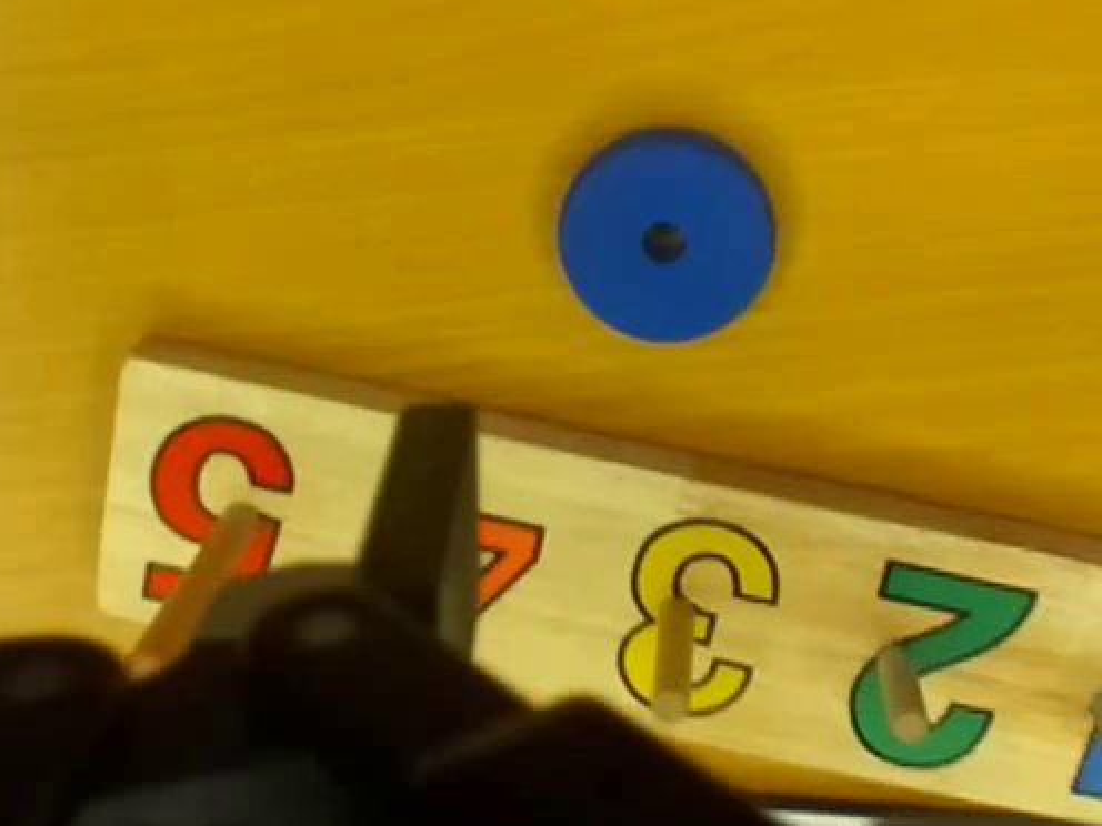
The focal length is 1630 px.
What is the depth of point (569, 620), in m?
0.31
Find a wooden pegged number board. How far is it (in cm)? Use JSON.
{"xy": [1043, 622], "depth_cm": 30.0}
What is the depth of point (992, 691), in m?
0.30
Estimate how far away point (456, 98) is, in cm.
29.0
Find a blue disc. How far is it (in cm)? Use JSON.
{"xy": [667, 205], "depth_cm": 28.6}
